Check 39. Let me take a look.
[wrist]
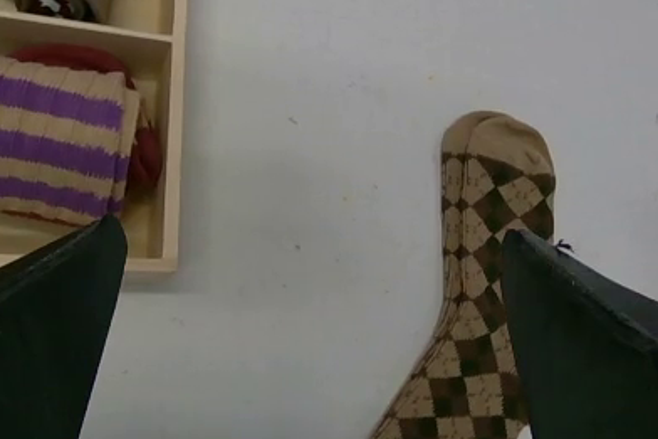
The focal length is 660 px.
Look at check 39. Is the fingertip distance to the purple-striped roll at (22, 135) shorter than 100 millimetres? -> No
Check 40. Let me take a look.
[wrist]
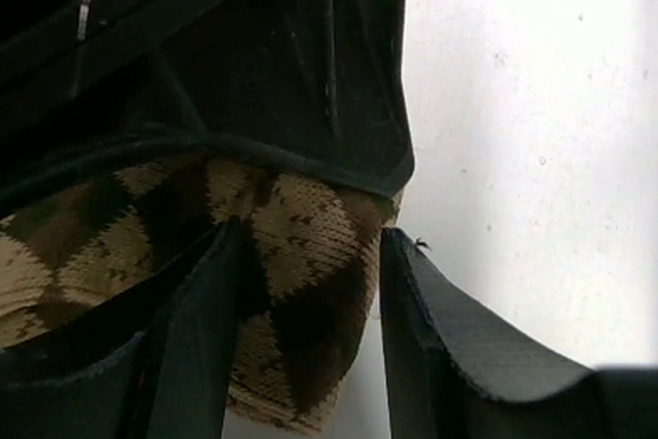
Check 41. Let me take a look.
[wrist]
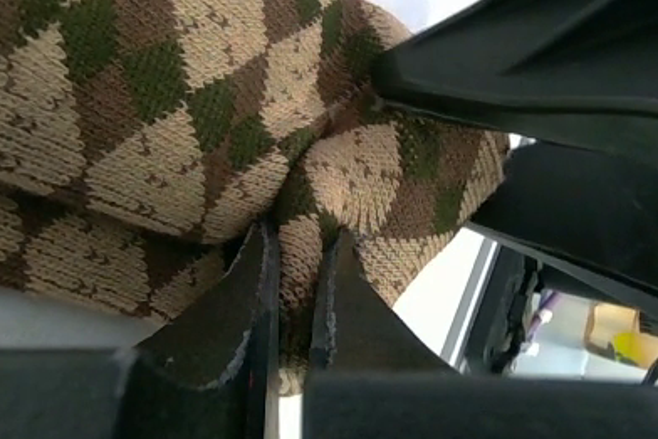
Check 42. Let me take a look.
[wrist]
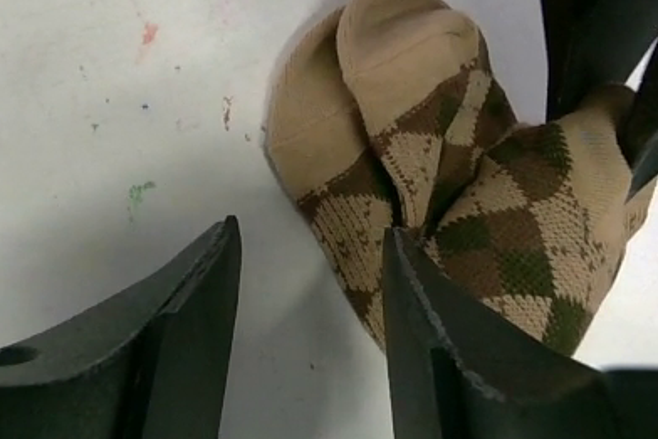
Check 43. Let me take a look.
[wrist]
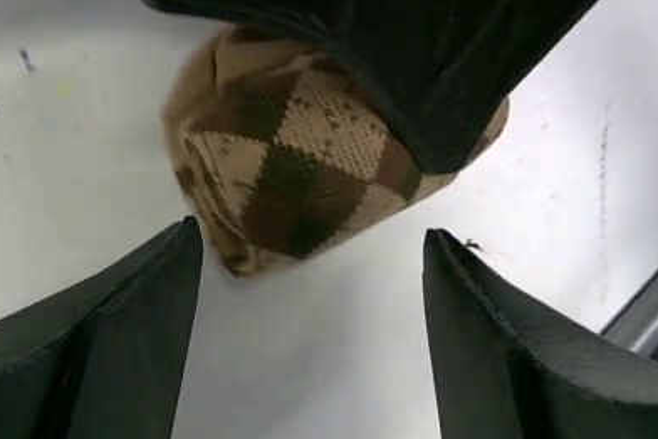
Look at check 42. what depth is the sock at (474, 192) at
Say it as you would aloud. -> One hundred eighty-three millimetres
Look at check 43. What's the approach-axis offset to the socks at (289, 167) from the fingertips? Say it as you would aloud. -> Twenty-two millimetres
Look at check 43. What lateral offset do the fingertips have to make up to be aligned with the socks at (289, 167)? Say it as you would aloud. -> Six millimetres to the left
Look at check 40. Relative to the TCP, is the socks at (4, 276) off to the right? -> No
